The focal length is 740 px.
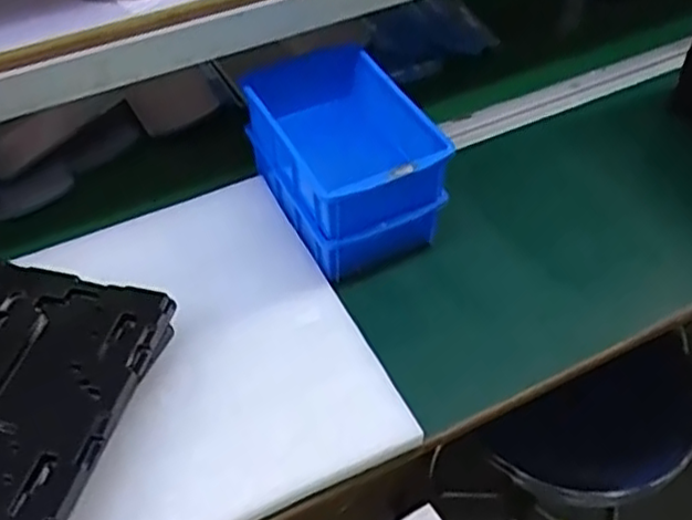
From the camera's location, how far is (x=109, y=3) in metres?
0.58

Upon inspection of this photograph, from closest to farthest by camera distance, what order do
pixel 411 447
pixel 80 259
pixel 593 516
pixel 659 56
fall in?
pixel 411 447, pixel 80 259, pixel 659 56, pixel 593 516

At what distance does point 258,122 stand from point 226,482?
1.105 feet

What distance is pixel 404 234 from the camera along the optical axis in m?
0.68

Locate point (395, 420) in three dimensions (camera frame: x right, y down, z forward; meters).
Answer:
(0.039, 0.127, 0.582)

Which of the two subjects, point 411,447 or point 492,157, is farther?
point 492,157

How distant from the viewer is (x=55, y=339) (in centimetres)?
58.4

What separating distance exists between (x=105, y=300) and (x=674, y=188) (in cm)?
55.9

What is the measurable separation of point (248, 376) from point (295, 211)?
17.6cm

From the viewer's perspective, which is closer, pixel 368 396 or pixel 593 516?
pixel 368 396

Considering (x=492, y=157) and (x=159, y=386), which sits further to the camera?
(x=492, y=157)

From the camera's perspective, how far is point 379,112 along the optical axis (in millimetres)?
695

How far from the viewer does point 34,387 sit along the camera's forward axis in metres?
0.56

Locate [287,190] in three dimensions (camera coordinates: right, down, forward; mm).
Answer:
(-57, -67, 720)

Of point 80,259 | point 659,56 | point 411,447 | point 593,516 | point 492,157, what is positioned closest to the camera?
point 411,447

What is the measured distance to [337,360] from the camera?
62.4 centimetres

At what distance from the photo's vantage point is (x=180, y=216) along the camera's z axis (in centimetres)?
72.3

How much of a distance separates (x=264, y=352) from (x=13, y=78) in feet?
0.97

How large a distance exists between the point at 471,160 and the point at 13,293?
1.570 ft

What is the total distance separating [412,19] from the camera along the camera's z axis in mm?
870

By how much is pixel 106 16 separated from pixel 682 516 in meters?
1.15

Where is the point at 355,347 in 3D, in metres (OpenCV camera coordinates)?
(0.008, 0.076, 0.634)

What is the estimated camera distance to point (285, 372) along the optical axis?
0.62m
